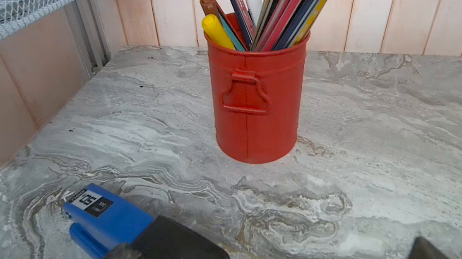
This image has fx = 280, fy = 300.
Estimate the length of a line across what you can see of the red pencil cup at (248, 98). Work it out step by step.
Physical size ≈ 8.0 cm
Edges: (212, 98), (300, 99)
Size in the image = √((300 − 212)² + (99 − 98)²) = 88 px
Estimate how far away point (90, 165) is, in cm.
27.0
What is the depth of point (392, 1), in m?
0.444
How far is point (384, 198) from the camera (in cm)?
24.9
